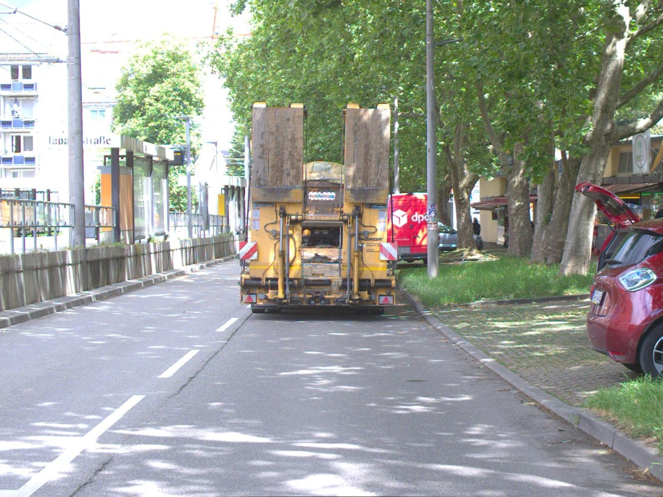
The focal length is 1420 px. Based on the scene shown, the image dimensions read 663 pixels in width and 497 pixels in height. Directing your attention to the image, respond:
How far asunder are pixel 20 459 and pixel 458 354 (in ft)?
27.9

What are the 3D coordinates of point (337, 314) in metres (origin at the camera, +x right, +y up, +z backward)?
(0.11, -1.14, -24.70)

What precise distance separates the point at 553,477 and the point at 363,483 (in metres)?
1.28

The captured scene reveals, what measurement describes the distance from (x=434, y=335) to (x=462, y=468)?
10919 millimetres

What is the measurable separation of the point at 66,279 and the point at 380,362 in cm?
1093

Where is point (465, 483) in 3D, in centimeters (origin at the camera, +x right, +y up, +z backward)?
(82, -143, -871)

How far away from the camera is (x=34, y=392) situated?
42.8 ft

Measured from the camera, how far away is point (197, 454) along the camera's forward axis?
9.65 meters

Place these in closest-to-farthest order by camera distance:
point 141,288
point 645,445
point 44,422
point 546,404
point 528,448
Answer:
point 645,445
point 528,448
point 44,422
point 546,404
point 141,288

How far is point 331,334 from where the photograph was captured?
66.8ft

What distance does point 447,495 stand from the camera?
8362mm

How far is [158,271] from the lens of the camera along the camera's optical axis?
123 ft

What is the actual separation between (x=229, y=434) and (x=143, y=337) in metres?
8.65

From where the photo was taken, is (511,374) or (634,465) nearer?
(634,465)

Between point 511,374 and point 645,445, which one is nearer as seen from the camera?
point 645,445

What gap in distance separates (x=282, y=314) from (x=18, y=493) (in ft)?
53.2

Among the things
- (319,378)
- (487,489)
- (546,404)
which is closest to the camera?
(487,489)

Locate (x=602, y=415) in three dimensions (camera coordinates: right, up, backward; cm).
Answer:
(207, -127, -1084)

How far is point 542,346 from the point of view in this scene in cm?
1776

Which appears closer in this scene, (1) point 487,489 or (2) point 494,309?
(1) point 487,489

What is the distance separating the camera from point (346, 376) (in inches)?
583

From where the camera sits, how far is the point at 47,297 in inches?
951

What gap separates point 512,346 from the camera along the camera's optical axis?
18065 mm
